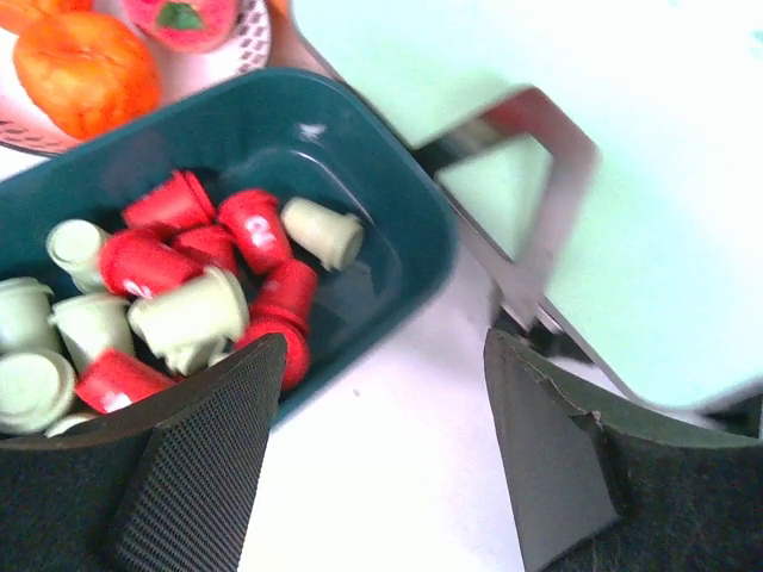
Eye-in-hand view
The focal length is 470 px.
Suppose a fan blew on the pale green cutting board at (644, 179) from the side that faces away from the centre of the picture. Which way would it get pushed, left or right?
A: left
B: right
A

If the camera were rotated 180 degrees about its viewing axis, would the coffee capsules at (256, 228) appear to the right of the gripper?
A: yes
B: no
A

